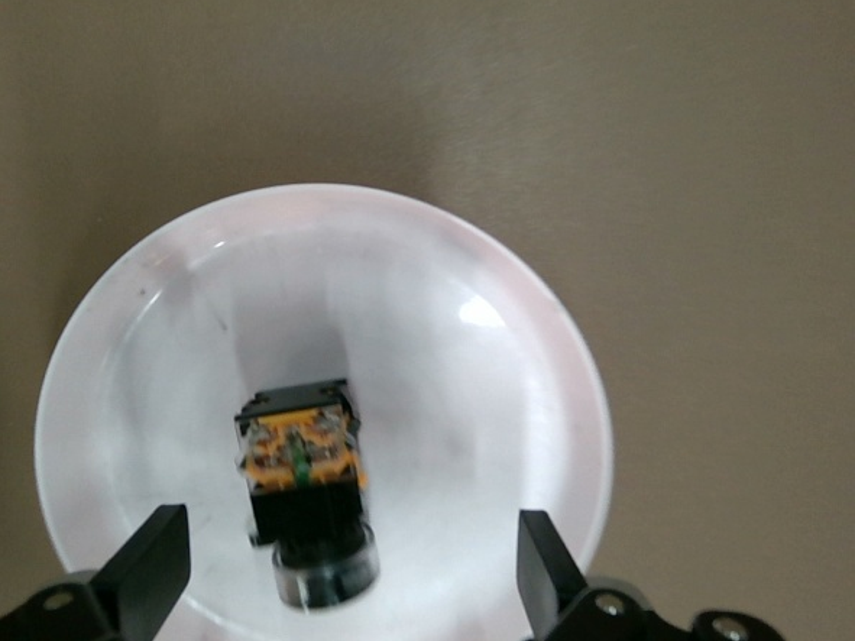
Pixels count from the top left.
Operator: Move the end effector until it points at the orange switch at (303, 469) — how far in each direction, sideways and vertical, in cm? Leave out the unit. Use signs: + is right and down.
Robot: -1.7, -1.4
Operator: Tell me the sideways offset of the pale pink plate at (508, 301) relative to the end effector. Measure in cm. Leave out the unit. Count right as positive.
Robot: 4.7
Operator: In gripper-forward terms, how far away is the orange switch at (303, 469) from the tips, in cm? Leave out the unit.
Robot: 0.6
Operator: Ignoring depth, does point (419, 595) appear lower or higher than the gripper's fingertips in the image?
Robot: lower
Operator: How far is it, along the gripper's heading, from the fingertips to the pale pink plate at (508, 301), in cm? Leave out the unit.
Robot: 2.1
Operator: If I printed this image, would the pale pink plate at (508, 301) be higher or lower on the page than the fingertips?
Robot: higher
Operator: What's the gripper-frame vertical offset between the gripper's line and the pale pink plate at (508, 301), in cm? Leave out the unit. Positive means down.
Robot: -6.3
